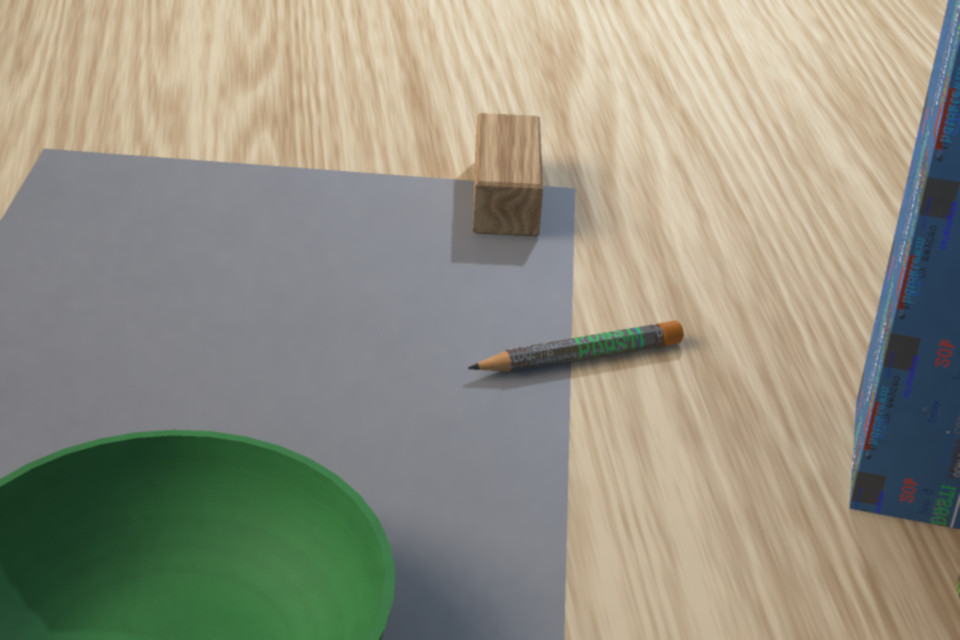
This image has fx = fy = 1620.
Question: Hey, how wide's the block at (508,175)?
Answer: 3.0 cm

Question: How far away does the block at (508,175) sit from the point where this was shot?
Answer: 70.0 cm

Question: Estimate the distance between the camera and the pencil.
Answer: 62.9 cm

